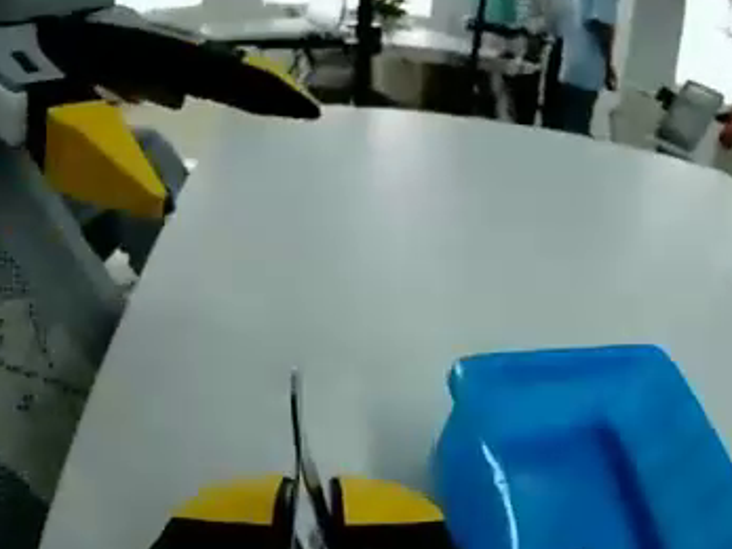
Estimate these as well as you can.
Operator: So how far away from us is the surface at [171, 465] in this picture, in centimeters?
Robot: That's 16.6 centimeters.
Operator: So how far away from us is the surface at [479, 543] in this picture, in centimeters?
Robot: That's 13.6 centimeters.
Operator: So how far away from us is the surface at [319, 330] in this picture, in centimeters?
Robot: That's 25.3 centimeters.
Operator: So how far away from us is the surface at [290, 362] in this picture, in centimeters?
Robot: That's 23.0 centimeters.
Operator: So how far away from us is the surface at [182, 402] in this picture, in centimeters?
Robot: That's 19.6 centimeters.
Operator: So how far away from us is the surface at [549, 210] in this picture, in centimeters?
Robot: That's 43.6 centimeters.
